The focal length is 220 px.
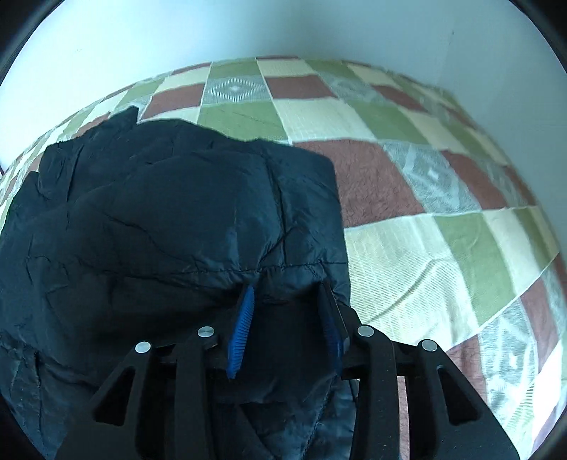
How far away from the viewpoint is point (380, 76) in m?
0.383

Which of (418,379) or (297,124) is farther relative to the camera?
(297,124)

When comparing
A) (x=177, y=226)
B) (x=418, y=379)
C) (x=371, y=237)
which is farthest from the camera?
(x=371, y=237)

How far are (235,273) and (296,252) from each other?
34 millimetres

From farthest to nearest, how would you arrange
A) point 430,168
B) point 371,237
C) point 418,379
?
point 430,168 → point 371,237 → point 418,379

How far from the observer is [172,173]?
0.128 metres

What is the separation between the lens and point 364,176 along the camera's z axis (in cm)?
18.5

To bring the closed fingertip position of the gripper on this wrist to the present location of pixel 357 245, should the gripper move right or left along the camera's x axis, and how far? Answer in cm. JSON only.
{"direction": "right", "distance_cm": 4.8}

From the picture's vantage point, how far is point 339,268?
0.380ft

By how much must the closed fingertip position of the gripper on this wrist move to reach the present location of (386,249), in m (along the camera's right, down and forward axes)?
(0.071, -0.025, 0.017)

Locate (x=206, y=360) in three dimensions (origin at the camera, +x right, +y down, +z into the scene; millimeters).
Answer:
(-27, 42, 60)

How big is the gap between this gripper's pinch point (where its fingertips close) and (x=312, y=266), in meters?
0.028

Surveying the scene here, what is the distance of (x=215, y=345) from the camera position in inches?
2.65

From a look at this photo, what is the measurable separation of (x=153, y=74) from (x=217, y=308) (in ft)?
1.965

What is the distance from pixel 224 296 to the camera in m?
0.109

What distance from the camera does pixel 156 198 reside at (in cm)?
12.3

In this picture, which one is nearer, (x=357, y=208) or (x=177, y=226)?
(x=177, y=226)

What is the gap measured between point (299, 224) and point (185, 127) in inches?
5.80

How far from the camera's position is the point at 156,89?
0.959 ft

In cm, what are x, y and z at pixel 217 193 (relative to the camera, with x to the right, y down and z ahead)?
(-4.2, -2.4, 12.2)

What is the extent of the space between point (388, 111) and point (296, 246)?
297 mm

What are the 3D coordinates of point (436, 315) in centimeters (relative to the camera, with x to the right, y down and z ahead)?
(10.5, 5.7, 12.0)

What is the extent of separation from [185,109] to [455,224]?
0.356m

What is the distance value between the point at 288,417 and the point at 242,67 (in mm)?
510

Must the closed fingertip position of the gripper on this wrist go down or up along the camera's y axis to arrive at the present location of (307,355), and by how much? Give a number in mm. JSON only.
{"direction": "down", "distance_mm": 27}

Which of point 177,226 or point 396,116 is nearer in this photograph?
point 177,226

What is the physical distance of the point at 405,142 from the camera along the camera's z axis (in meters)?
0.226
